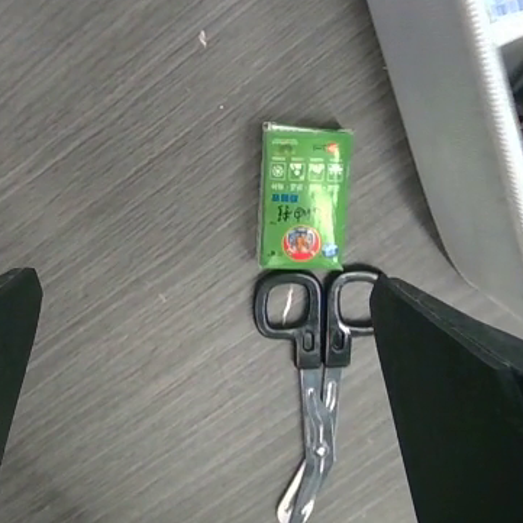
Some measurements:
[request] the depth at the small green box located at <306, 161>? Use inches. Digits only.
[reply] 8.7
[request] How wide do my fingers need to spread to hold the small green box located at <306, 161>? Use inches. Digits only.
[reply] 1.3
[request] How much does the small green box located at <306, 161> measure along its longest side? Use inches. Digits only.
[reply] 2.2
